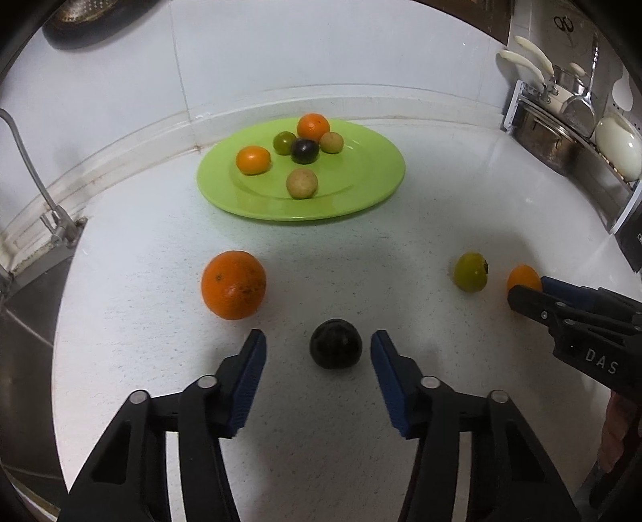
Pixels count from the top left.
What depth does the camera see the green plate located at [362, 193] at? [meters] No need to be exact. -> 0.20 meters
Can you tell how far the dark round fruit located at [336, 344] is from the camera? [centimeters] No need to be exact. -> 12 centimeters
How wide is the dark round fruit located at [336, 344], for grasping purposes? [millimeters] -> 27 millimeters
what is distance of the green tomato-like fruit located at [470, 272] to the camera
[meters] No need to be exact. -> 0.15 meters
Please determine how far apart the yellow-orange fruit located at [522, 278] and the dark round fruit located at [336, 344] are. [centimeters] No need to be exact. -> 15 centimeters
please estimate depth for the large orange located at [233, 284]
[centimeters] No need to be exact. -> 13 centimeters
